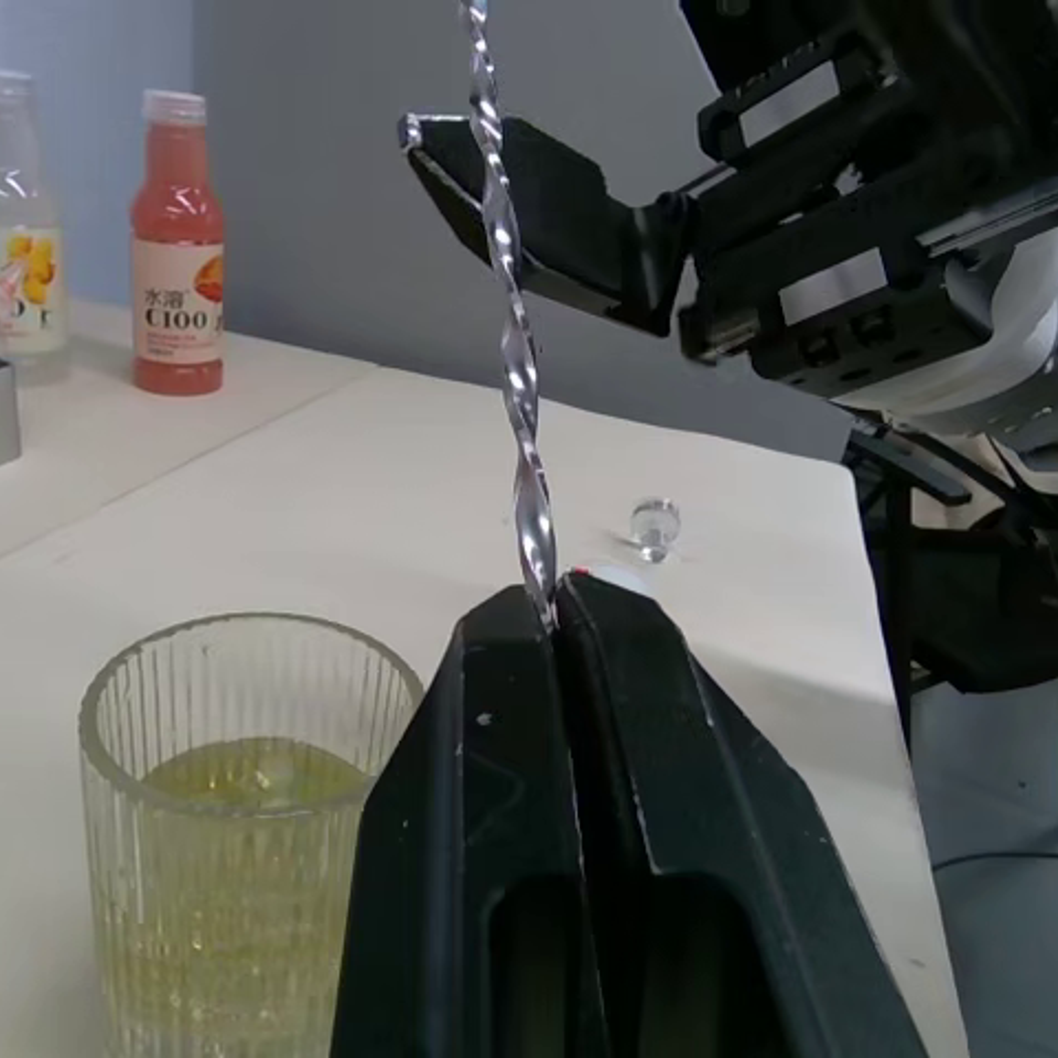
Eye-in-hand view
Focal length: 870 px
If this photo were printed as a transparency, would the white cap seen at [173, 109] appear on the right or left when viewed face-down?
Right
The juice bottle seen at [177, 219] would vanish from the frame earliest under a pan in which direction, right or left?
Right
